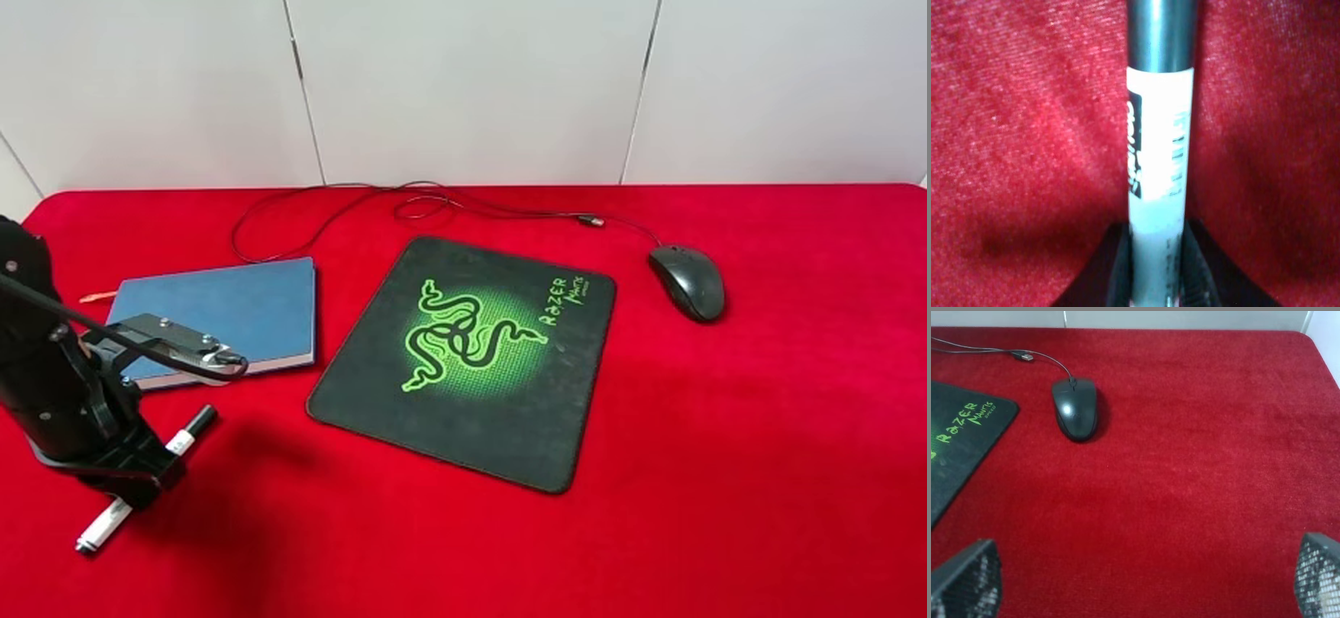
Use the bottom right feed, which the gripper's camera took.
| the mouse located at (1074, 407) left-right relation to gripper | left |
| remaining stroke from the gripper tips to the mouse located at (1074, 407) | 14.5 inches |
